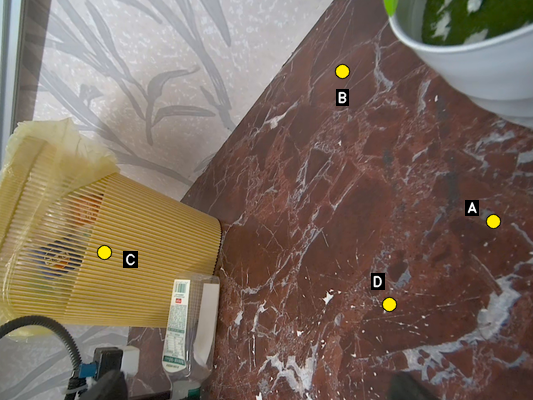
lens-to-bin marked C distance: 37.0 cm.
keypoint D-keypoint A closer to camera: Keypoint A.
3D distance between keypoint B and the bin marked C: 38.4 cm.
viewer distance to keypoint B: 38.1 cm.
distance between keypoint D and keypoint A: 9.1 cm.
